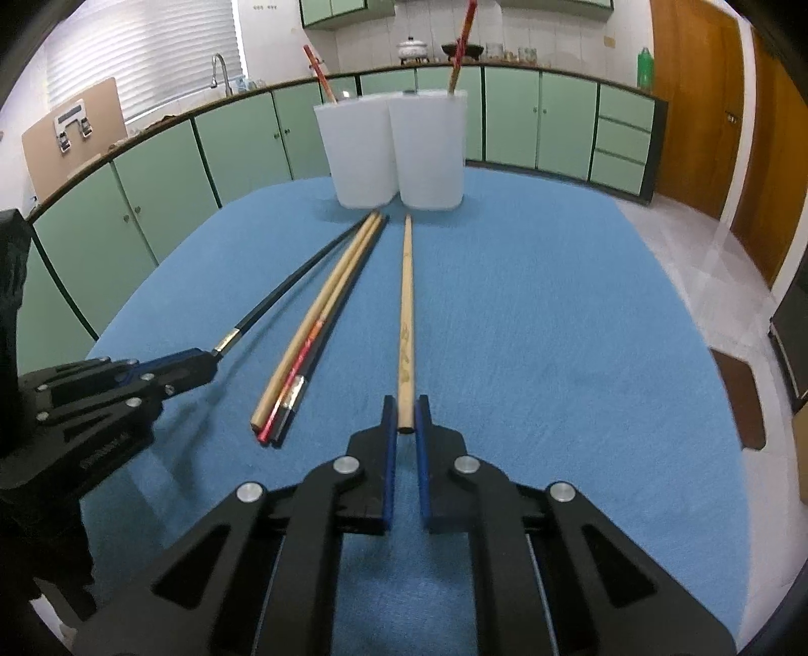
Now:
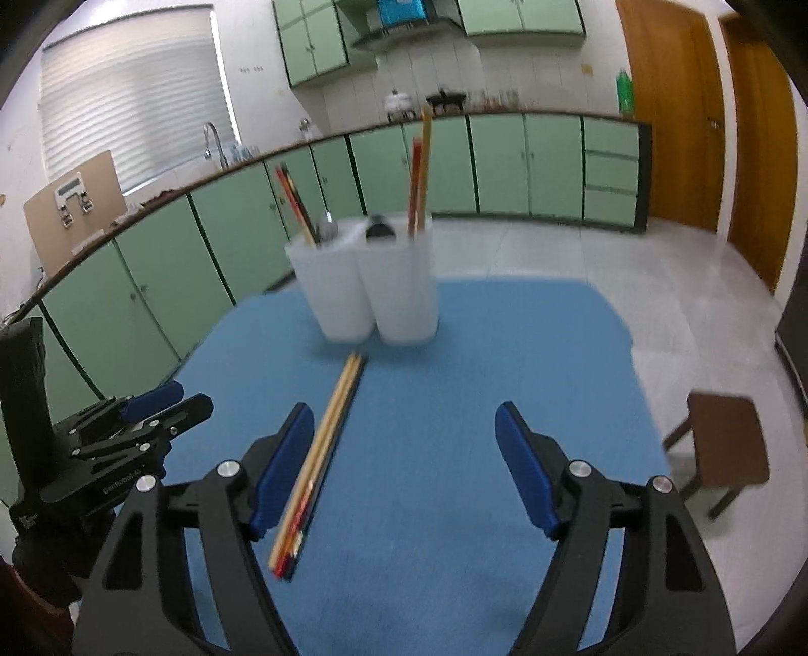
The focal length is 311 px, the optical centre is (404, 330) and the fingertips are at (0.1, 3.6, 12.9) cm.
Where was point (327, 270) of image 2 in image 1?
[355, 121]
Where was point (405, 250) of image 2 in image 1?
[444, 98]
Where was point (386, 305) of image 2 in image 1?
[413, 162]
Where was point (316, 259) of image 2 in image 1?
[346, 109]
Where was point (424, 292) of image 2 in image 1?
[455, 153]
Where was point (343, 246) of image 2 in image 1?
[374, 99]
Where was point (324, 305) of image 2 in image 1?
[346, 164]
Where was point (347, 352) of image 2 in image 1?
[367, 212]
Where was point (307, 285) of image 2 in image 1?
[330, 142]
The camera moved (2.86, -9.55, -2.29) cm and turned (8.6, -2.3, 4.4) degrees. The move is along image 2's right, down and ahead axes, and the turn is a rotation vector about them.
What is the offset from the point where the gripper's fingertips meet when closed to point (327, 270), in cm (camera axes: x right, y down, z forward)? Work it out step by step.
Match in image 1: (355, 121)
Lens distortion: too large to triangulate
Depth by eye ~ 29.9 cm
Right of the camera ~ -7.7 cm
Down from the camera ~ -6.0 cm
From the fingertips = (right, down, depth) - fingertips = (-7.7, -6.0, 29.9) - (0.1, 3.6, 12.9) = (-7.8, -9.6, 17.0) cm
Is that point where the fingertips would close? no
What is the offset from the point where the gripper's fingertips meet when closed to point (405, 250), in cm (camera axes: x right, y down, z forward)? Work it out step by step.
Match in image 1: (444, 98)
Lens distortion: too large to triangulate
Depth by eye ~ 26.4 cm
Right of the camera ~ 0.1 cm
Down from the camera ~ -7.0 cm
From the fingertips = (right, down, depth) - fingertips = (0.1, -7.0, 26.4) - (0.1, 3.6, 12.9) = (0.0, -10.6, 13.5) cm
Is that point where the fingertips would close? no
